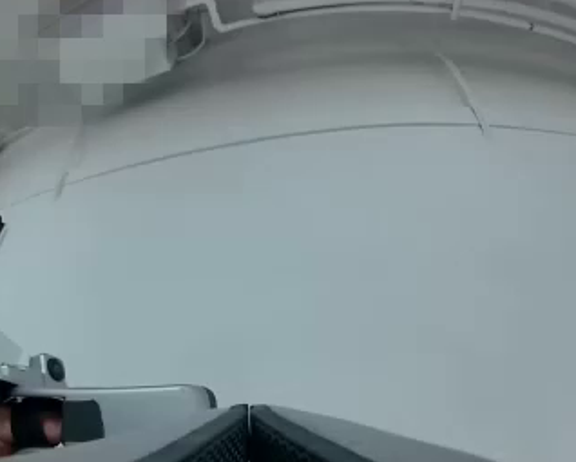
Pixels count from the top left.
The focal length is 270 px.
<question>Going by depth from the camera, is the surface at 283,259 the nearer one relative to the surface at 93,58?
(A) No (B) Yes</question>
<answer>B</answer>
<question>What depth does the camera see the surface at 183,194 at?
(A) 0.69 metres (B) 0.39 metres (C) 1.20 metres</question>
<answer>C</answer>
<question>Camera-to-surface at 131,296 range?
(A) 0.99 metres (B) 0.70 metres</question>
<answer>A</answer>
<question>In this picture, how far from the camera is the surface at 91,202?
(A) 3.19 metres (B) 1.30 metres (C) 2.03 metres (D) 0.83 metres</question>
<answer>B</answer>
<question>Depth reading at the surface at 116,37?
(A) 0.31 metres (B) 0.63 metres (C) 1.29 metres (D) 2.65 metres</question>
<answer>C</answer>
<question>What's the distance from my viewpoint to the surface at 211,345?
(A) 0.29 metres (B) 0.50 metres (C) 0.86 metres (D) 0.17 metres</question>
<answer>C</answer>
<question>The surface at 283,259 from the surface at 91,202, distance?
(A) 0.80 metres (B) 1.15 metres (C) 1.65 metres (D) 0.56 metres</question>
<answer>B</answer>
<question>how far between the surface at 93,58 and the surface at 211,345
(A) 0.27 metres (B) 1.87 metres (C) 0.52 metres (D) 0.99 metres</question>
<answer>B</answer>
